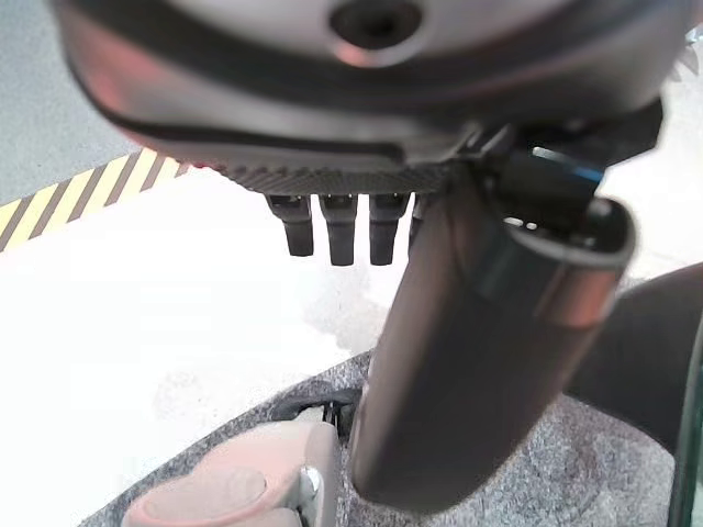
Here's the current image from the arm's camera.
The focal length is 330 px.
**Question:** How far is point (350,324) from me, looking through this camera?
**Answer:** Approx. 56.8 cm.

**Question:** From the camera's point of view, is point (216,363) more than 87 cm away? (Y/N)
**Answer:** N.

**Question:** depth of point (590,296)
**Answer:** Approx. 5.8 cm.

